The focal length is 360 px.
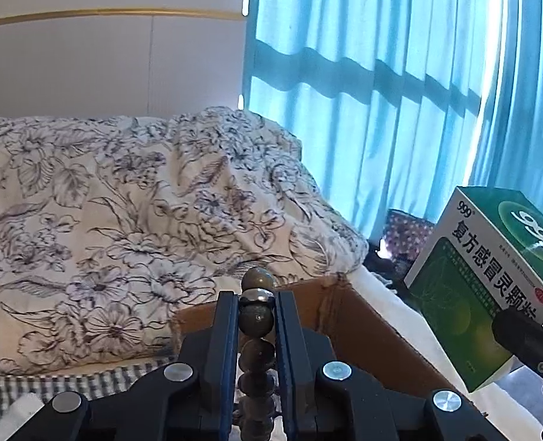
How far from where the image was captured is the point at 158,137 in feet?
2.500

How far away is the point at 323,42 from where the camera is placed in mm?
1369

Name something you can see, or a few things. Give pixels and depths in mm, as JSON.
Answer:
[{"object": "medicine box", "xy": [496, 278], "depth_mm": 152}, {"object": "cardboard box", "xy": [361, 325], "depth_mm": 430}, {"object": "floral duvet", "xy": [61, 231], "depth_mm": 589}]

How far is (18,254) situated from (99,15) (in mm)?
837

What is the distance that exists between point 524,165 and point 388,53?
3.541ft

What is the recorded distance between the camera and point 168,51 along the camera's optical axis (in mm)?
1087

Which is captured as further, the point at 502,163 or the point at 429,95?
the point at 502,163

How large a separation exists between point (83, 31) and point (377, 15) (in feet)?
3.962

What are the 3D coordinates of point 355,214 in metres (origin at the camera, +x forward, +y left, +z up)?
(1.828, -0.431, 0.027)

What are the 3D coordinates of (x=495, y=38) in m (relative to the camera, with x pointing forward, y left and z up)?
(1.669, -1.357, 1.066)

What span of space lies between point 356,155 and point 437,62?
698 mm

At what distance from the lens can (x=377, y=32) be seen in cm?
142.8

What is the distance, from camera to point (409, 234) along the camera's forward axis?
1.924 meters

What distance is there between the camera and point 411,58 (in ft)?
5.142

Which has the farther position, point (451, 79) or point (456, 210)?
point (451, 79)

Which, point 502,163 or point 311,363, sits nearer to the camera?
point 311,363

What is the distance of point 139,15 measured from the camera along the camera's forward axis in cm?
99.3

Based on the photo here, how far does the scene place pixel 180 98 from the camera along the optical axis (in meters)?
1.175
